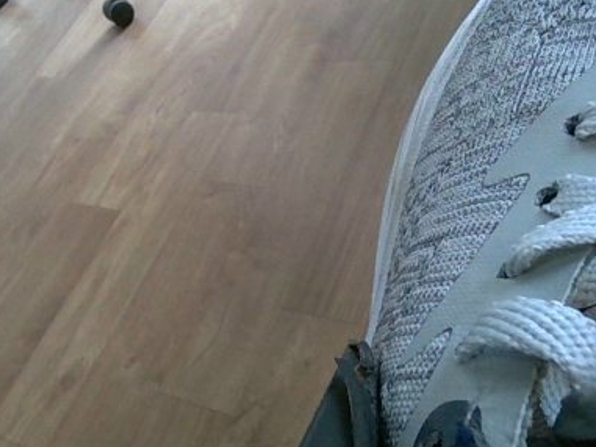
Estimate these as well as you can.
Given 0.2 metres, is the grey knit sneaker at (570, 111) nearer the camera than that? yes
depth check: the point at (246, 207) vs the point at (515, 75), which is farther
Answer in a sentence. In this photo, of the point at (246, 207) and the point at (515, 75), the more distant one is the point at (246, 207).
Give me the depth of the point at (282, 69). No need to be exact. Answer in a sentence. The estimated depth of the point at (282, 69) from the camera is 0.97 metres.
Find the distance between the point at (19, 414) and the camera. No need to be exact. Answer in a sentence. The camera sees the point at (19, 414) at a depth of 0.78 metres.
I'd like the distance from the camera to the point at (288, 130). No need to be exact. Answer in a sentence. The estimated depth of the point at (288, 130) from the camera is 0.88 metres.
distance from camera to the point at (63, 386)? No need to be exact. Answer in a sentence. The point at (63, 386) lies at roughly 0.78 metres from the camera.
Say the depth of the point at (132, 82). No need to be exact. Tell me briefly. The scene depth at the point at (132, 82) is 1.12 metres.
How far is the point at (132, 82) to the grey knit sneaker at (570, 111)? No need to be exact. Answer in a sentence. As the crow flies, the point at (132, 82) to the grey knit sneaker at (570, 111) is 1.10 metres.
